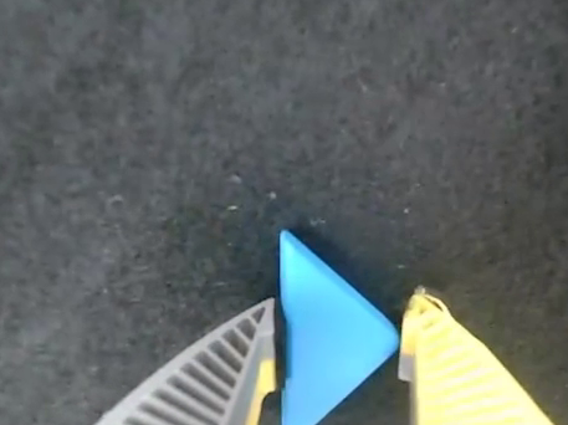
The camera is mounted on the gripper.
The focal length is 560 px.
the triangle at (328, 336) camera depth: 10.8 centimeters
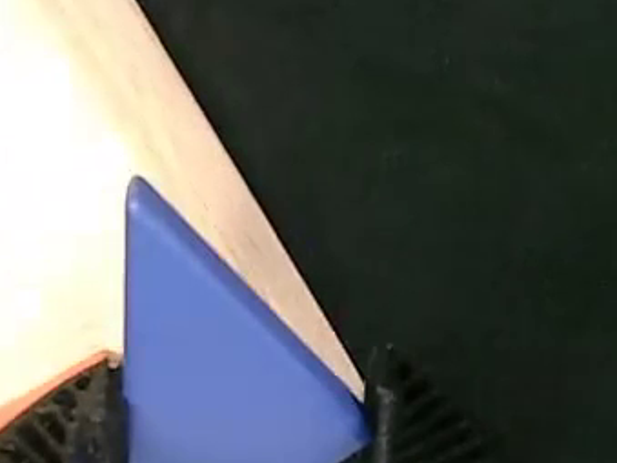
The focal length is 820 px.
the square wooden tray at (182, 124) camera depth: 14.4 centimeters
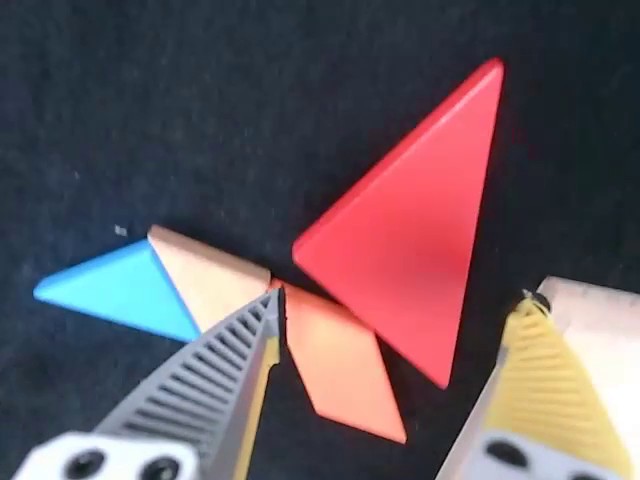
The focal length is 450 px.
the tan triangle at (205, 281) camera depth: 12.1 centimeters
